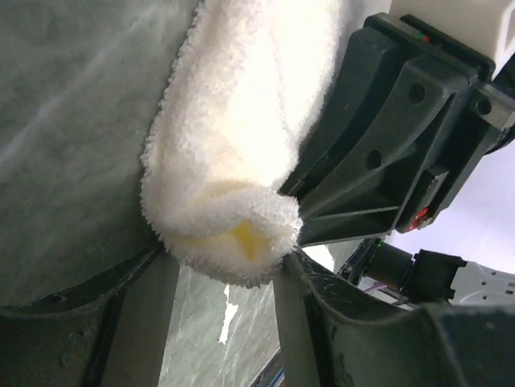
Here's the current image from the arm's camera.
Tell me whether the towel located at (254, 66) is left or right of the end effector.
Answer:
right
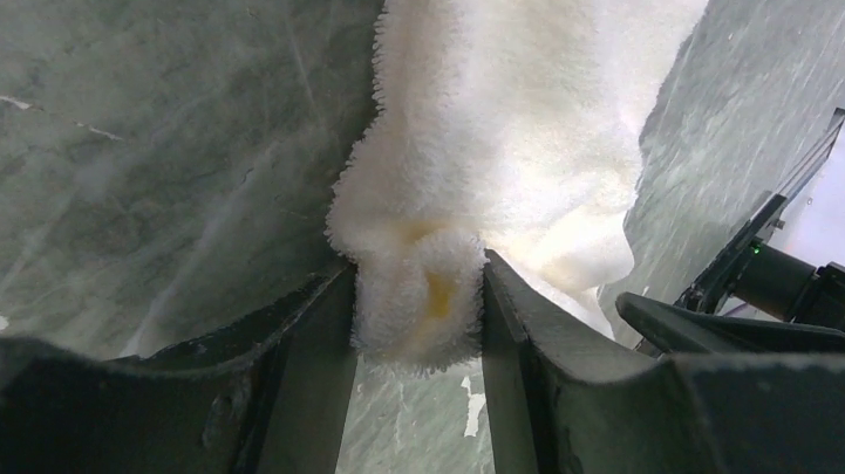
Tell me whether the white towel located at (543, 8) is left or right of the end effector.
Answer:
right
